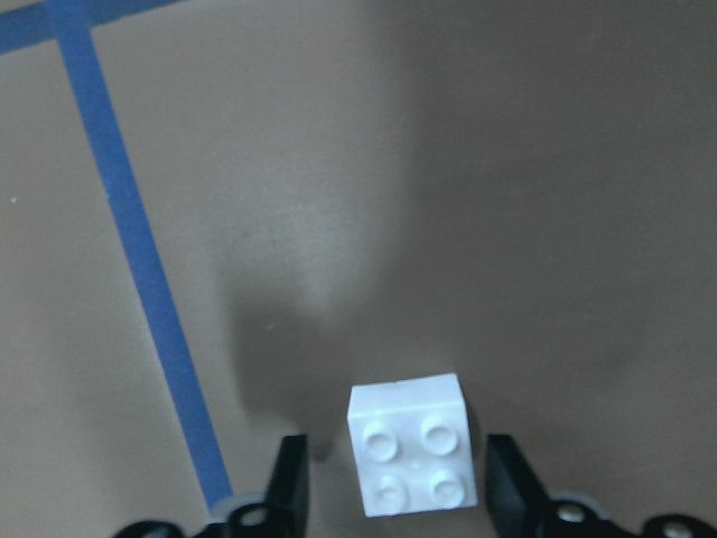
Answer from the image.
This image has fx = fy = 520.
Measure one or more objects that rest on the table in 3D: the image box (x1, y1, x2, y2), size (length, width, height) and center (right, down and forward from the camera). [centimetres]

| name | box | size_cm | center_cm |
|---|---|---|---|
| white toy brick | [347, 373, 477, 517] | [3.3, 3.2, 2.2] | [1.6, 5.1, 15.3] |

